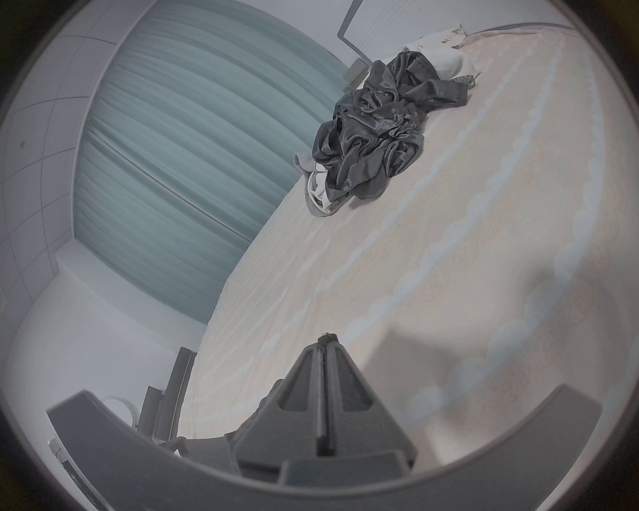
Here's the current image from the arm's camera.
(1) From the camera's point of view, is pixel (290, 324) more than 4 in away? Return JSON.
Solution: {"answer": true}
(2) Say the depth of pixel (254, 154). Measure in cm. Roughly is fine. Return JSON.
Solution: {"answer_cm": 121}
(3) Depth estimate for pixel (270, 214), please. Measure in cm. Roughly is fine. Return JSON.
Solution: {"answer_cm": 149}
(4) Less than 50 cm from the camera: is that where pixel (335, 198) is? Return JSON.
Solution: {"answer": true}
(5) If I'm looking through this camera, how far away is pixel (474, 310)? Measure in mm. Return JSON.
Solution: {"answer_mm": 78}
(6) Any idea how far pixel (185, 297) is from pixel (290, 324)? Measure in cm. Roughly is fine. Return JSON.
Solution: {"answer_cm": 237}
